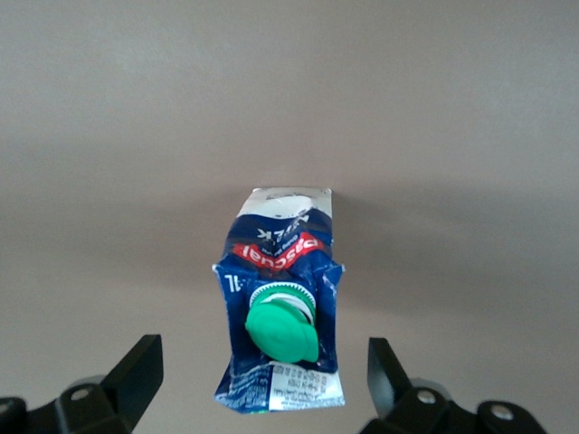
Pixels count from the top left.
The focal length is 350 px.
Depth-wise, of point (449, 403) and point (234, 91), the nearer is point (449, 403).
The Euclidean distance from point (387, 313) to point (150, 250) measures 10.0 in.
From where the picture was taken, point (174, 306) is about 14.9 in away.
